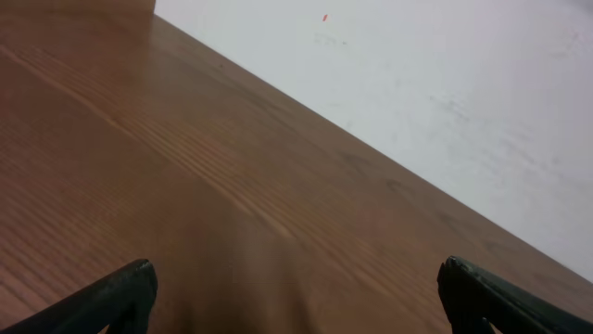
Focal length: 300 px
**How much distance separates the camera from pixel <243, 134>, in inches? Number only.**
18

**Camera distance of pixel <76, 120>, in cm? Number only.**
33

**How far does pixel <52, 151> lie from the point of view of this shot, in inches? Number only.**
11

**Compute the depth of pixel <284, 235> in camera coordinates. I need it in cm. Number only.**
34

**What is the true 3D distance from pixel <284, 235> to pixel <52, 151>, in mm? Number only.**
244

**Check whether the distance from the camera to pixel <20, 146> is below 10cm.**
Nope.

